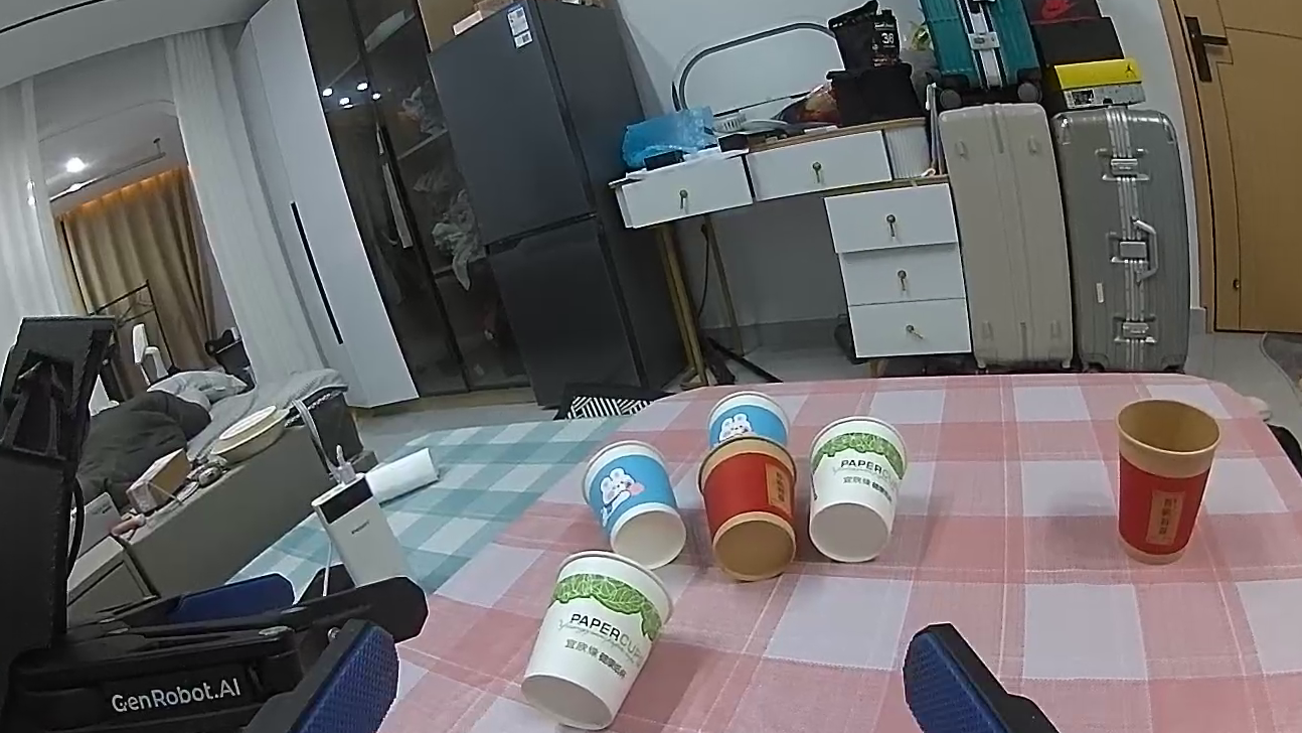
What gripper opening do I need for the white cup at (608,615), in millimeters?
60mm
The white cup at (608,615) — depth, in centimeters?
32.9cm
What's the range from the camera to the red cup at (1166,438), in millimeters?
287mm
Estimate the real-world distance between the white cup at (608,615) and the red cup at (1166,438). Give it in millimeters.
365mm
